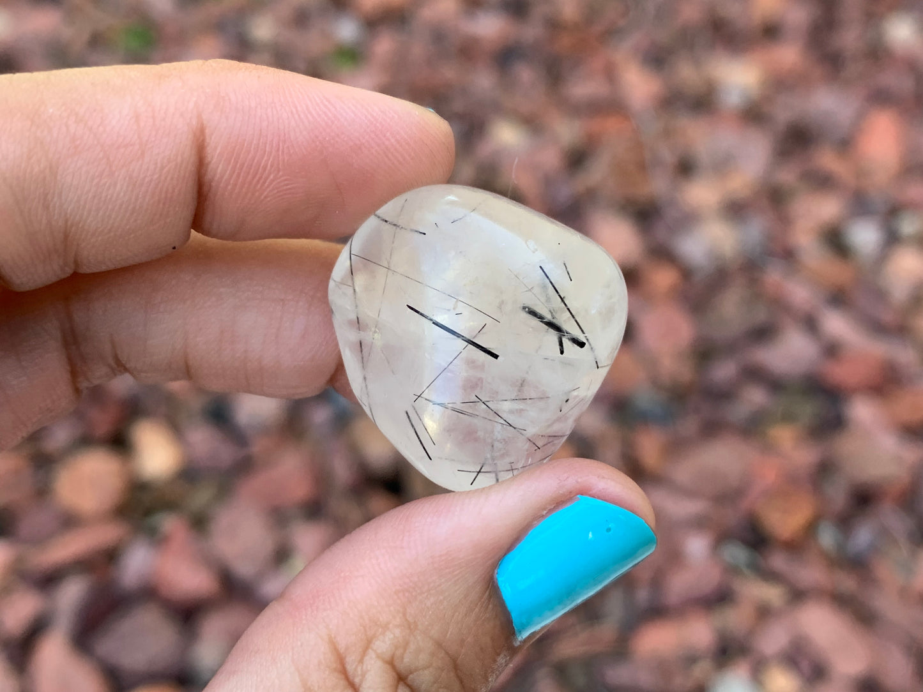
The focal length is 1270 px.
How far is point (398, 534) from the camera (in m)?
0.121
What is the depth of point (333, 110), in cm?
13.2
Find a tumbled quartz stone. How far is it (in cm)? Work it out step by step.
Location: (474, 329)
Opposite edges: (398, 196), (549, 457)
Size in pixels = sqrt((549 - 398)**2 + (457 - 196)**2) = 302 px
True size ~ 2.8 cm
Distance = focal length * true size / size in pixels = 1270 * 2.8 / 302 = 11.8 cm
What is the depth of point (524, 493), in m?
0.119
